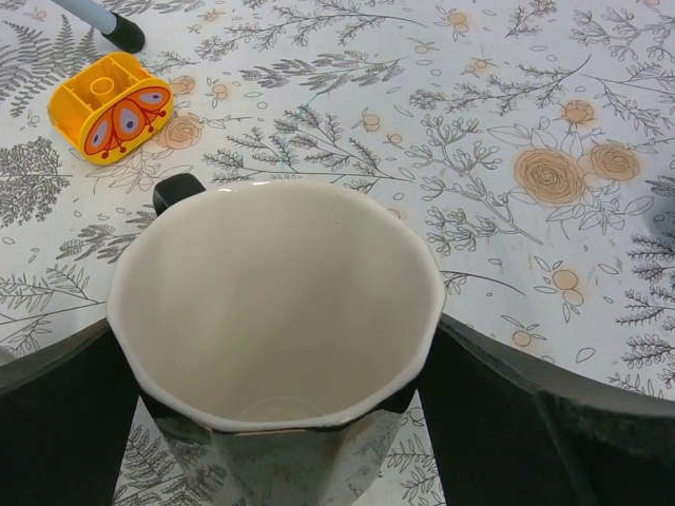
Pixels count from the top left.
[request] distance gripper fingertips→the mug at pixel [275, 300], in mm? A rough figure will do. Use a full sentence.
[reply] The mug at pixel [275, 300] lies roughly 4 mm from the fingertips.
